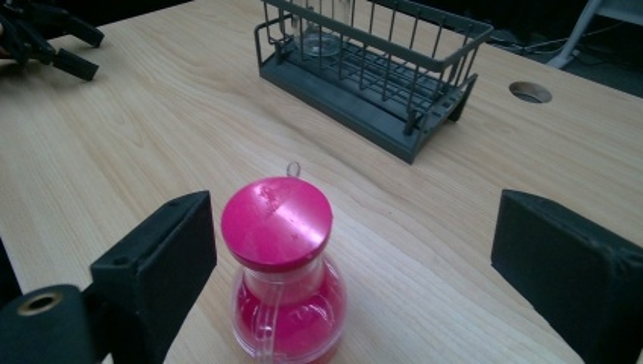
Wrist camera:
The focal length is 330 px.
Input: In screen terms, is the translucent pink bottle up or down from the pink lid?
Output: Down
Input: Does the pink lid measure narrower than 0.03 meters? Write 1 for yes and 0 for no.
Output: 0
